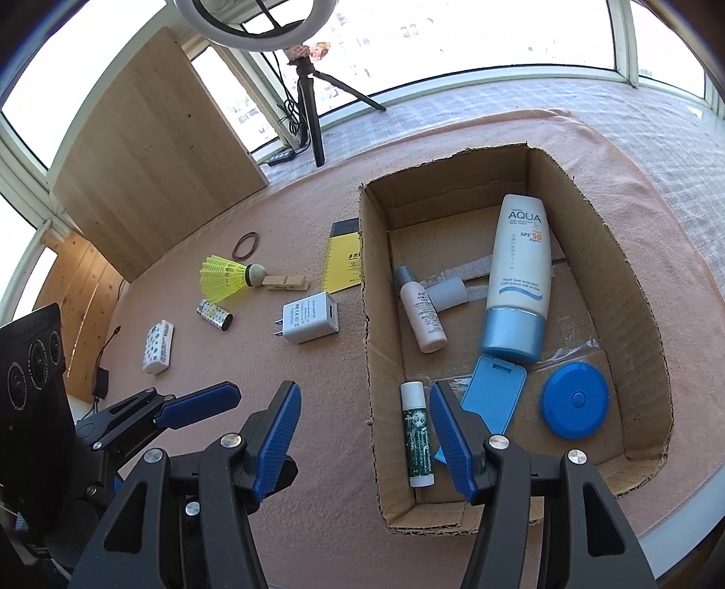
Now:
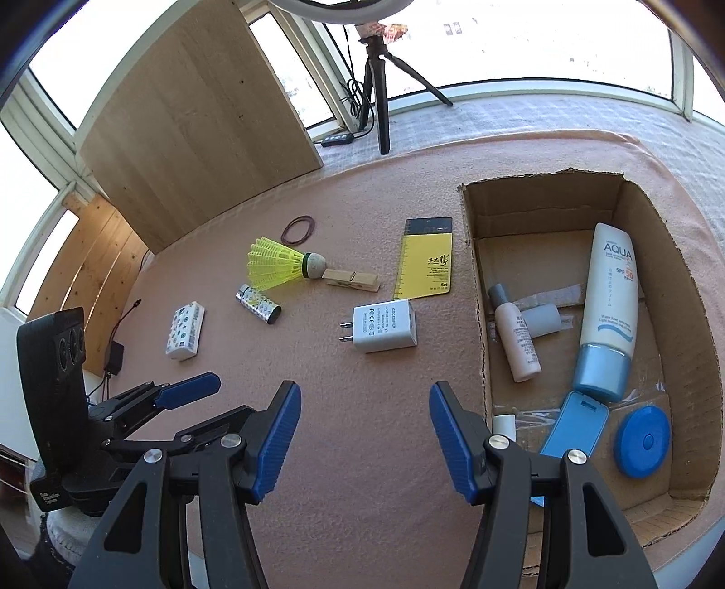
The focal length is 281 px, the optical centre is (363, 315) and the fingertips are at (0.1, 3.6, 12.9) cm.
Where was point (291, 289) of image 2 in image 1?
[240, 298]
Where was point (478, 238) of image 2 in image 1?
[392, 230]
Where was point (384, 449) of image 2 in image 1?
[316, 426]
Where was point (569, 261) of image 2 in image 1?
[479, 236]
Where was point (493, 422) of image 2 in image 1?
[400, 391]
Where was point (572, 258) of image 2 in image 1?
[482, 232]
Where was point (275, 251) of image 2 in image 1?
[222, 266]
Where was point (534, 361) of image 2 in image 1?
[436, 330]
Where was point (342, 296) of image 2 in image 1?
[280, 298]
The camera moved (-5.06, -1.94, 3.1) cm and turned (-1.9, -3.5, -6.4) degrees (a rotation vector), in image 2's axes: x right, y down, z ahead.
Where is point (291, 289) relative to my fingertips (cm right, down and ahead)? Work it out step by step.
In image 1: (240, 298)
Lens distortion: too large to triangulate
Estimated depth ≈ 30.6 cm
Right of the camera ≈ -8.1 cm
Down from the camera ≈ -2.9 cm
From the fingertips = (right, down, depth) − fingertips = (-8.1, -2.9, 30.6) − (0.1, 3.6, 12.9) = (-8.2, -6.5, 17.7) cm
Would the fingertips close on that exact spot? no
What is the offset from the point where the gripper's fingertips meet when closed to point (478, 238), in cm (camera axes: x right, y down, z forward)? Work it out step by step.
In image 1: (392, 230)
Lens distortion: too large to triangulate
Estimated depth ≈ 23.4 cm
Right of the camera ≈ 10.4 cm
Down from the camera ≈ -6.9 cm
From the fingertips = (right, down, depth) − fingertips = (10.4, -6.9, 23.4) − (0.1, 3.6, 12.9) = (10.3, -10.5, 10.5) cm
Would the fingertips close on that exact spot? no
